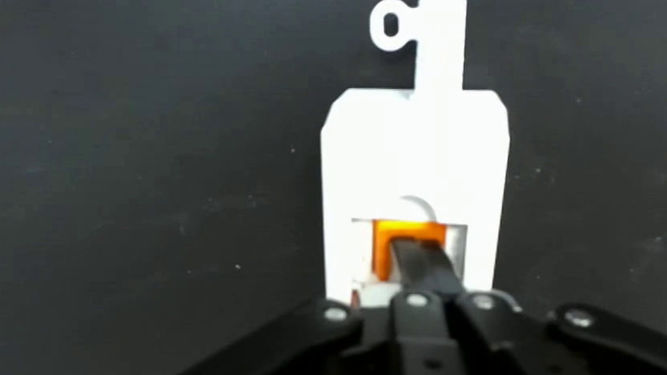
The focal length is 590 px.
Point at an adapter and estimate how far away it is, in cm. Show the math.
Position in the image: (413, 151)
Edge pixels: (328, 113), (505, 107)
Size in pixels = sqrt((505 - 328)^2 + (113 - 107)^2) = 177 px
True size ≈ 4.9 cm
Depth = focal length * true size / size in pixels = 590 * 4.9 / 177 = 16.3 cm
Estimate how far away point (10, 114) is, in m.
0.22
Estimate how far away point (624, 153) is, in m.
0.18
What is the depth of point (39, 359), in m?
0.28
